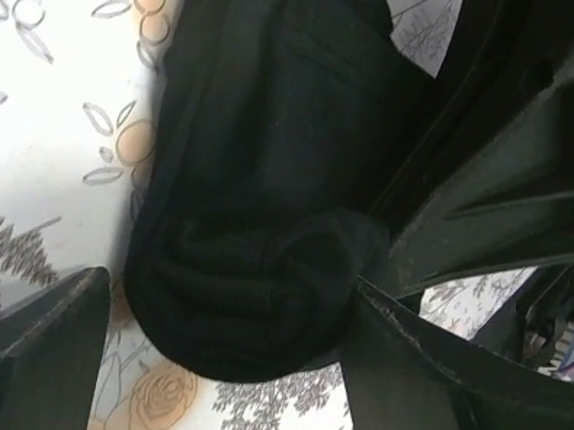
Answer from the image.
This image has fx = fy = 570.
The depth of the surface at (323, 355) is 14.5 centimetres.
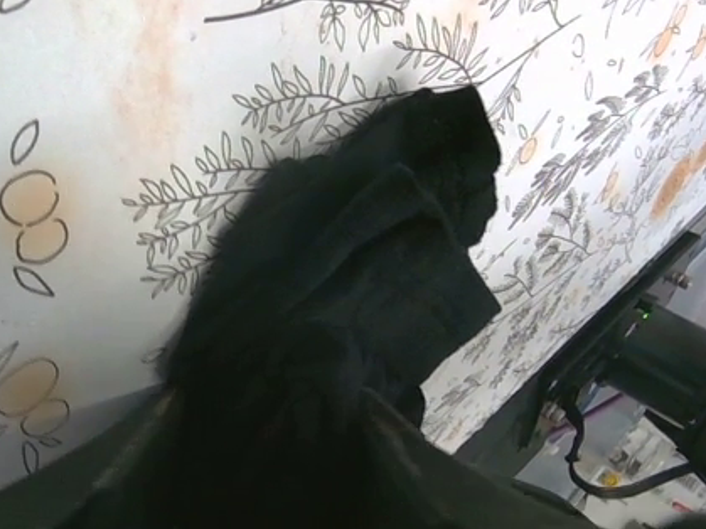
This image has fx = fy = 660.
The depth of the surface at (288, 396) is 13.1 centimetres.
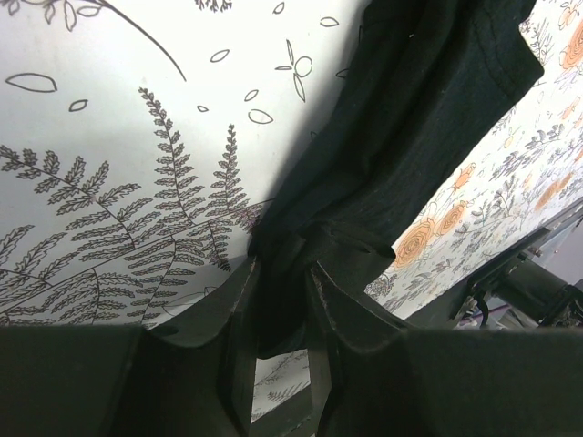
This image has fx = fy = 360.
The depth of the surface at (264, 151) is 12.2 centimetres.
